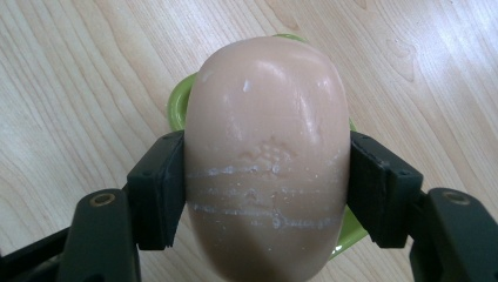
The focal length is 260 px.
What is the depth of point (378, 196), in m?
0.07
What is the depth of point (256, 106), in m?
0.07
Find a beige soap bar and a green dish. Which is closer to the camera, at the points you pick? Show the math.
Beige soap bar: pixel (267, 126), depth ≈ 7.5 cm
Green dish: pixel (354, 232), depth ≈ 15.3 cm
Depths: 7.5 < 15.3
Closer to the camera: beige soap bar
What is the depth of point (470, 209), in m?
0.06
